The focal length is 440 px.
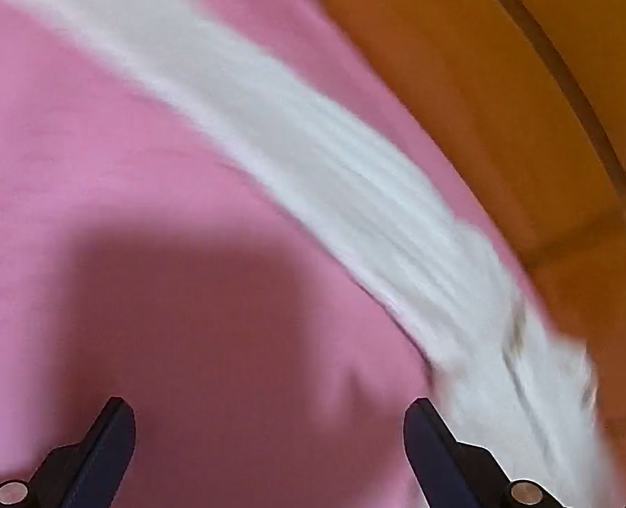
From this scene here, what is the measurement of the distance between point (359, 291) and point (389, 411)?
0.187 feet

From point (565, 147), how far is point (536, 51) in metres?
0.10

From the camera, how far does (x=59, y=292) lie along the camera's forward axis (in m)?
0.11

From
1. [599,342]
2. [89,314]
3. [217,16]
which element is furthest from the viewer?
[599,342]

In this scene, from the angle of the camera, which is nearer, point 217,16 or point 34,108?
point 34,108

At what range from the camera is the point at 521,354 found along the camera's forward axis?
0.32m

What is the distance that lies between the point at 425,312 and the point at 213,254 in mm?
129

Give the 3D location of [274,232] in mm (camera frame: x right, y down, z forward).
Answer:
(-16, -9, 181)

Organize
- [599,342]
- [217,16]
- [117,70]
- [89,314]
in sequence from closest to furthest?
1. [89,314]
2. [117,70]
3. [217,16]
4. [599,342]

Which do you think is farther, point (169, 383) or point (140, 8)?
point (140, 8)

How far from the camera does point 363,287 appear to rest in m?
0.21

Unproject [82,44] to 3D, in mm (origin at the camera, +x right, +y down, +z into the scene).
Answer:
(-92, -90, 150)

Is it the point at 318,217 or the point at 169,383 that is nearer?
the point at 169,383

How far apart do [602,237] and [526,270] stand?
102mm

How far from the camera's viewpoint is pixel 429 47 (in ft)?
1.22

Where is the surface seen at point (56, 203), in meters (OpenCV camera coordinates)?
(-0.078, -0.017, 0.119)

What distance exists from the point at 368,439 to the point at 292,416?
41 mm

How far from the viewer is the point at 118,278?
12.4 cm

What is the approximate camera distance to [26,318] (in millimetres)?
99

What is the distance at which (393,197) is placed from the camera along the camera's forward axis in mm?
255

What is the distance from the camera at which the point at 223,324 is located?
145 millimetres

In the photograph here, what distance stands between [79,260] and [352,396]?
0.12 m

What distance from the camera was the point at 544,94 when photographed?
35.7 cm
